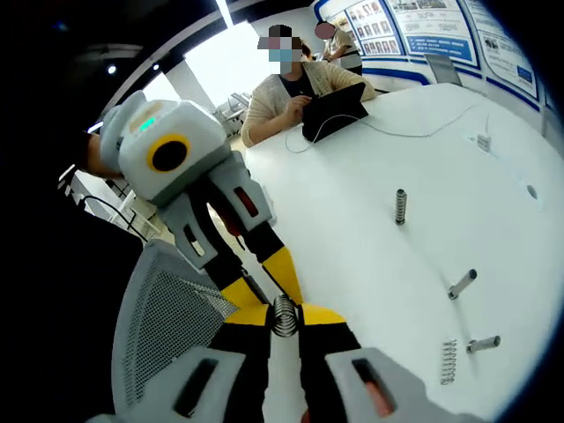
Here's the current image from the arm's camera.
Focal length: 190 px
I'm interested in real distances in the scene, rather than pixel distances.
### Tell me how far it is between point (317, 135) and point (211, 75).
165.8 inches

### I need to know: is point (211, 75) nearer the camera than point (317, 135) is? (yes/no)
No

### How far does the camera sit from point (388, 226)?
9.3 inches

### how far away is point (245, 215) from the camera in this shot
5.0 inches

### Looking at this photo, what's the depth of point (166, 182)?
4.0 inches

